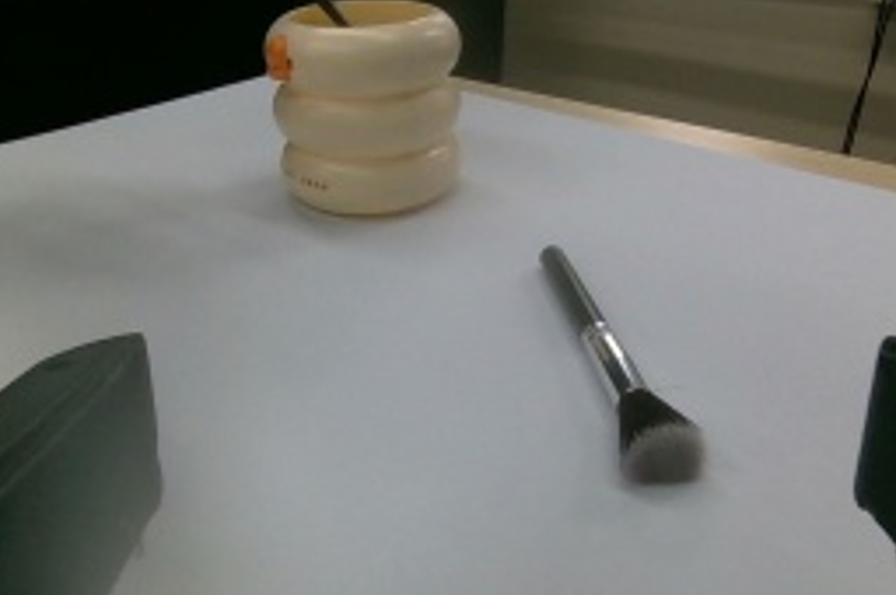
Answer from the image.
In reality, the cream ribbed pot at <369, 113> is 98 mm wide.
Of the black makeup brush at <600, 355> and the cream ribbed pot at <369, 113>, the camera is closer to the black makeup brush.
